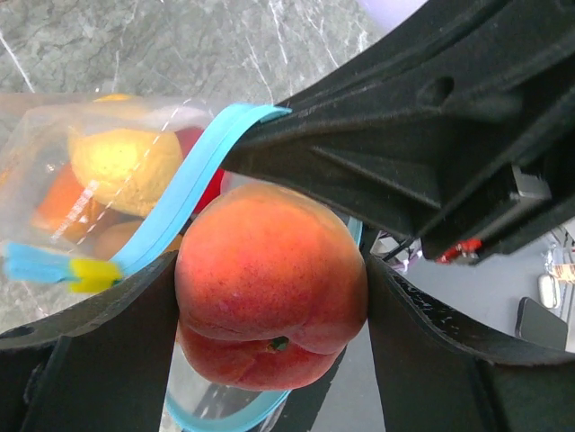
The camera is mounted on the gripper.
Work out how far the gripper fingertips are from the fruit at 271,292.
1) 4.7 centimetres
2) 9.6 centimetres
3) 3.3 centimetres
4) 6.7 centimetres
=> 3
